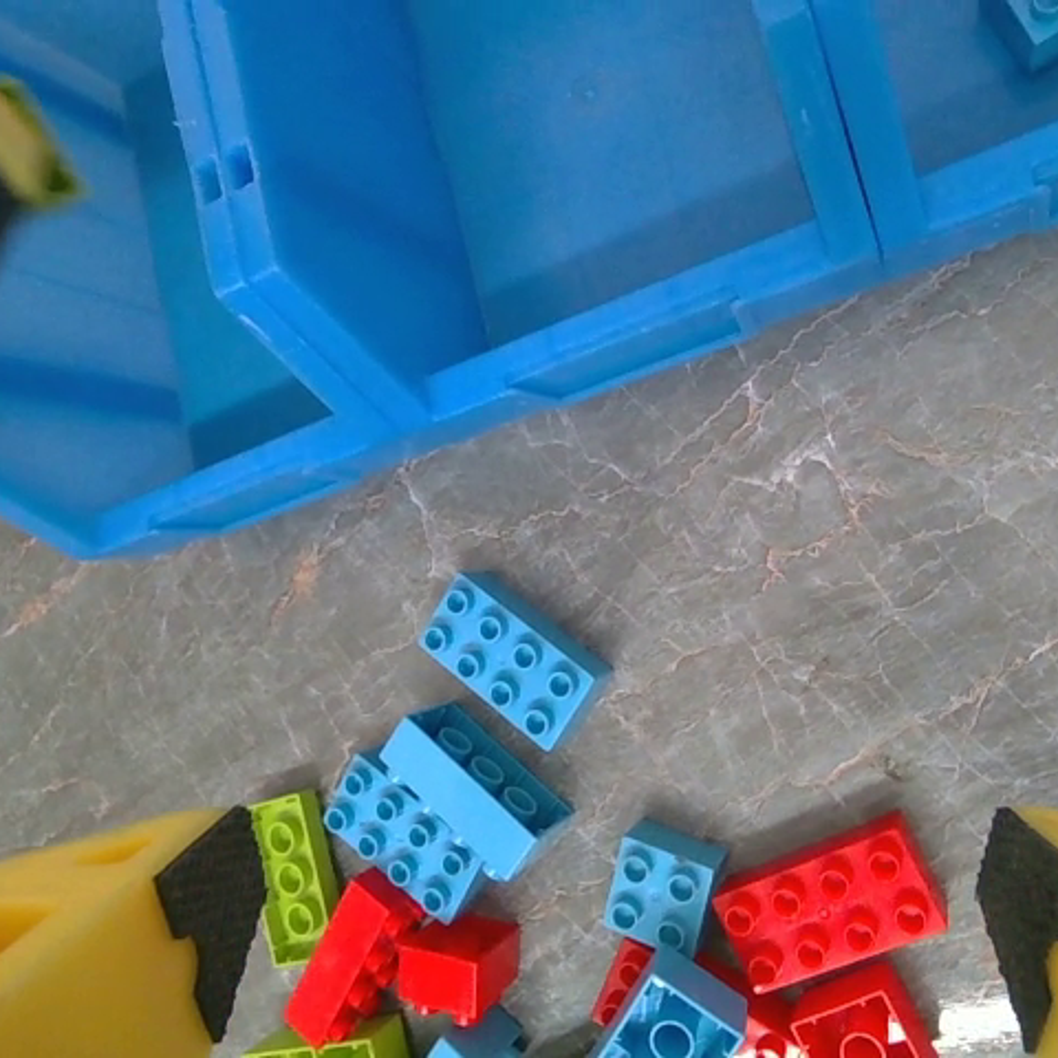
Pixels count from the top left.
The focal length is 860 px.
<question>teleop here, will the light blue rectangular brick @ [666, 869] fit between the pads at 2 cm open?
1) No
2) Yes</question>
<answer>1)</answer>
